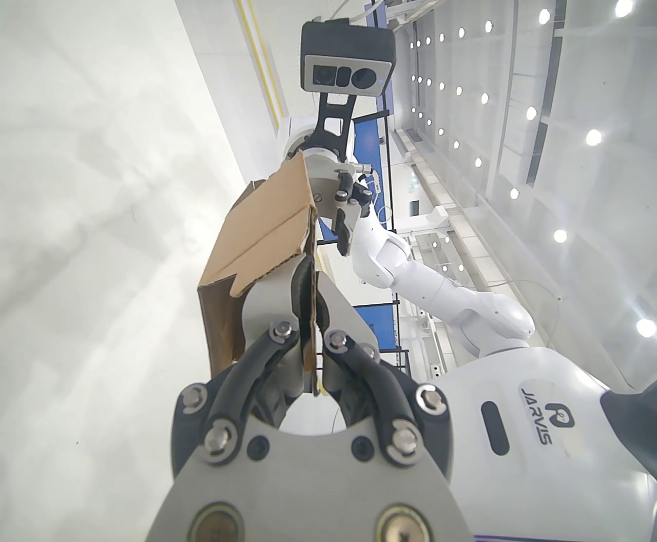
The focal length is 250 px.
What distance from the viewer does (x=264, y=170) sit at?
2248 millimetres

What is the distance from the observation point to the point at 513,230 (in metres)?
4.676

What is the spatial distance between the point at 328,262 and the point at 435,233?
3.797m

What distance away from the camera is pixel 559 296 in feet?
12.706

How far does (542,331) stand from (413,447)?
5.992 meters

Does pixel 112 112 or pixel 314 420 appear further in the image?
pixel 314 420

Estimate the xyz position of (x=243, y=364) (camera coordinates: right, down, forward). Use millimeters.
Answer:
(-23, 29, 78)

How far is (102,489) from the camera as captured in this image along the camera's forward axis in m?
0.234

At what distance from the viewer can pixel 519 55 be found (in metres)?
3.725

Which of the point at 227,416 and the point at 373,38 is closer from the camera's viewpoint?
the point at 227,416

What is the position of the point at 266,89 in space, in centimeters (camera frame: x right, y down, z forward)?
(-49.4, -192.6, 246.4)

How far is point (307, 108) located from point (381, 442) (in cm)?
318.6

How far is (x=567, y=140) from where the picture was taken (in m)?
3.381

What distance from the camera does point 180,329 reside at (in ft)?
1.248

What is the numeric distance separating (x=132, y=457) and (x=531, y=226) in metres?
5.915

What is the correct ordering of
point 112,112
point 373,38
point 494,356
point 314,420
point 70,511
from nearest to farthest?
point 373,38 < point 70,511 < point 112,112 < point 494,356 < point 314,420

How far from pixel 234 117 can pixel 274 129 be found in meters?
0.905

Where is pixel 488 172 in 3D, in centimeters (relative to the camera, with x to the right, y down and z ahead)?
(371.1, -218.3, 504.4)

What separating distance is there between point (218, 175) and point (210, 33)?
73.05 inches

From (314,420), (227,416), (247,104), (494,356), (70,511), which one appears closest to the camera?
(227,416)

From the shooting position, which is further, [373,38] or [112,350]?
[112,350]

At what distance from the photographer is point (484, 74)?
453.0 centimetres

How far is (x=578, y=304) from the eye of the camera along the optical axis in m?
3.599
